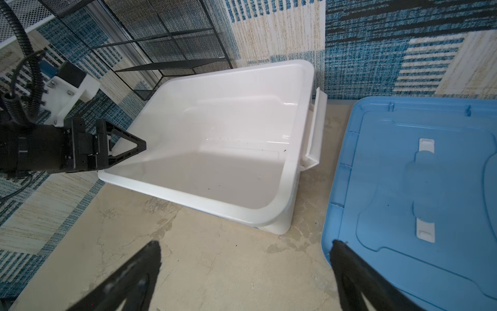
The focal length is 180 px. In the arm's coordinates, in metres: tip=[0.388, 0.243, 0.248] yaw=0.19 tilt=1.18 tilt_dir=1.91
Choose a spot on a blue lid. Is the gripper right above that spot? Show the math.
Blue lid: pixel (413, 205)
Spot straight below the gripper: (295, 286)
Gap right in the picture ≈ 0.190 m
Gap up in the picture ≈ 0.086 m
Picture right, in the arm's axes = (cos(yaw), sin(yaw)) = (cos(0.19), sin(0.19)) = (0.982, 0.189)
Picture up, in the arm's axes = (-sin(yaw), cos(yaw)) = (-0.189, 0.982)
Move = gap right × picture right + gap up × picture up = 0.190 × (0.982, 0.189) + 0.086 × (-0.189, 0.982) = (0.170, 0.120) m
Target = tip + move = (0.388, 0.243) + (0.170, 0.120) = (0.558, 0.363) m
Distance to move = √(0.170² + 0.120²) = 0.208 m
Lined up (within 0.02 m)? 0.208 ≥ 0.02, so no
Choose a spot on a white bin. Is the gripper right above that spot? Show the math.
White bin: pixel (220, 124)
Spot straight below the gripper: (295, 286)
Gap right in the picture ≈ -0.121 m
Gap up in the picture ≈ 0.308 m
Picture right, in the arm's axes = (cos(yaw), sin(yaw)) = (cos(0.19), sin(0.19)) = (0.982, 0.189)
Picture up, in the arm's axes = (-sin(yaw), cos(yaw)) = (-0.189, 0.982)
Move = gap right × picture right + gap up × picture up = -0.121 × (0.982, 0.189) + 0.308 × (-0.189, 0.982) = (-0.177, 0.280) m
Target = tip + move = (0.388, 0.243) + (-0.177, 0.280) = (0.211, 0.523) m
Distance to move = √((-0.177)² + 0.280²) = 0.331 m
Lined up (within 0.02 m)? 0.331 ≥ 0.02, so no
